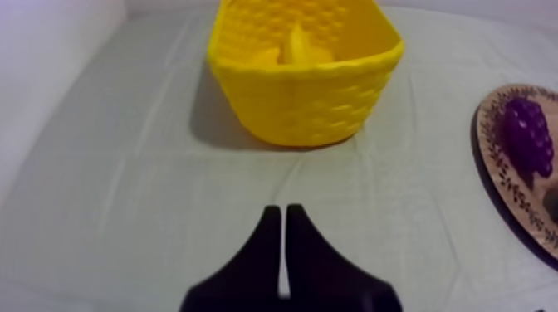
1. Is the spot at pixel (2,133) nearer the camera than the spot at pixel (508,13), or is it the reverse? Return JSON.
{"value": "spot at pixel (2,133)"}
2. Work out how far the basket seen at (303,99) is from the camera's viewpoint. Answer in millimeters. Return JSON.
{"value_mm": 289}
3. Is the spot at pixel (120,213) further back in the scene than the banana seen at (297,46)? Return JSON.
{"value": false}
